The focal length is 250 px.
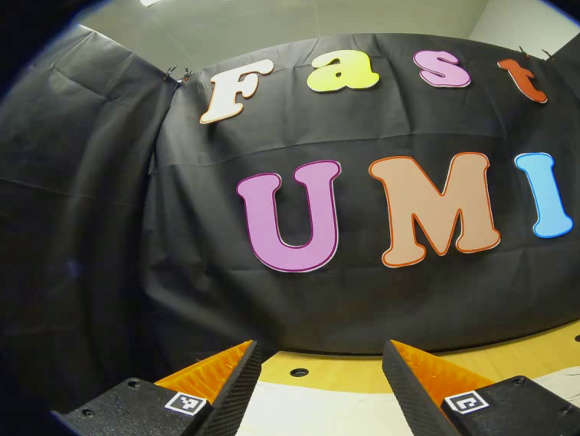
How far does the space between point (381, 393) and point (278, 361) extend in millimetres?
369

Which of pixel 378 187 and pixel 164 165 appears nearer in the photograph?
pixel 378 187

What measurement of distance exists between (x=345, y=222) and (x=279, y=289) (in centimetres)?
30.1

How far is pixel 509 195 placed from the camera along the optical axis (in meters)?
0.473

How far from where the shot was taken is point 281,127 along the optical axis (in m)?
0.743

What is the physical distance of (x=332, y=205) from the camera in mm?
643

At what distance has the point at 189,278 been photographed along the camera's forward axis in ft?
2.584

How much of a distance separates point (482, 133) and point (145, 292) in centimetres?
131.7

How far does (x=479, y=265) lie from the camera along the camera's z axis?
19.35 inches

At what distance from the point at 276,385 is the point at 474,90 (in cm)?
119.5

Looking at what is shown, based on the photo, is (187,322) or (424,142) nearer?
(424,142)

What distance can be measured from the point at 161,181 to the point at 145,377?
2.915 ft

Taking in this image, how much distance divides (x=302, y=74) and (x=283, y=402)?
113.0 cm

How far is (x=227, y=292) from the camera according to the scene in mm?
773

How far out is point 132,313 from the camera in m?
0.738

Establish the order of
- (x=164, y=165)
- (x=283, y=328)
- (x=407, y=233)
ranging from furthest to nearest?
1. (x=164, y=165)
2. (x=283, y=328)
3. (x=407, y=233)

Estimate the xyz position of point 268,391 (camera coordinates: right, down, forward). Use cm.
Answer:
(-7.4, 49.1, 47.6)

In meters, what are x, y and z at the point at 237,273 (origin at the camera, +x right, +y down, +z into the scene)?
(-0.171, 0.196, 0.746)

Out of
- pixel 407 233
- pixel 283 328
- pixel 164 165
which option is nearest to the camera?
pixel 407 233

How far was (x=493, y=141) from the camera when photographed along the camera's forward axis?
1.647 ft

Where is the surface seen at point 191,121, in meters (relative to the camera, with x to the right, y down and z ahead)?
(-0.421, -0.458, 0.901)

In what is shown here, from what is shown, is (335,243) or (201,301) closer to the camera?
(335,243)

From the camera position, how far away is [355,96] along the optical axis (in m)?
0.676
